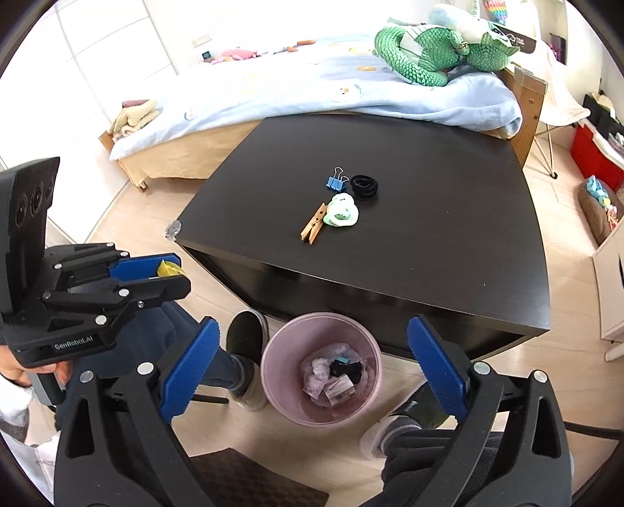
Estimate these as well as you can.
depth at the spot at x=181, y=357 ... 0.076 m
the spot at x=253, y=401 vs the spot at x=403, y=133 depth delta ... 0.110 m
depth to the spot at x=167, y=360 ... 0.073 m
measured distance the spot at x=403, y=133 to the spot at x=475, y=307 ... 0.338 m
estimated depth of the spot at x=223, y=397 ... 0.557 m
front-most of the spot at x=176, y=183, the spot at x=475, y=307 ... the spot at x=475, y=307
